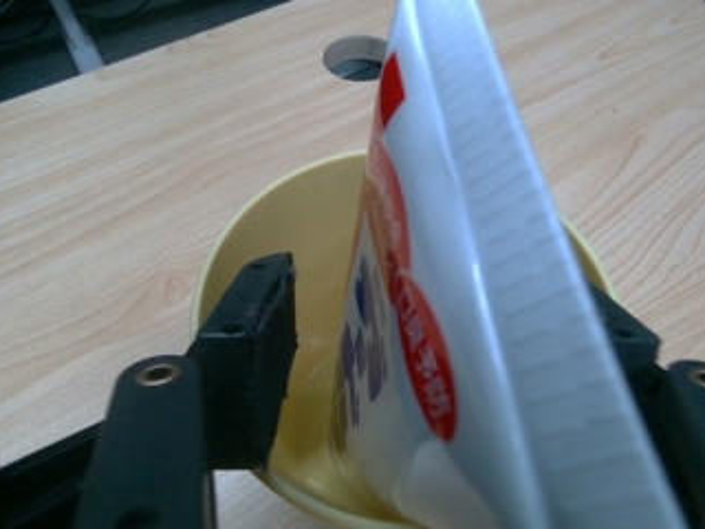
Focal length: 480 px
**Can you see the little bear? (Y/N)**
N

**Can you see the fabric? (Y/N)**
N

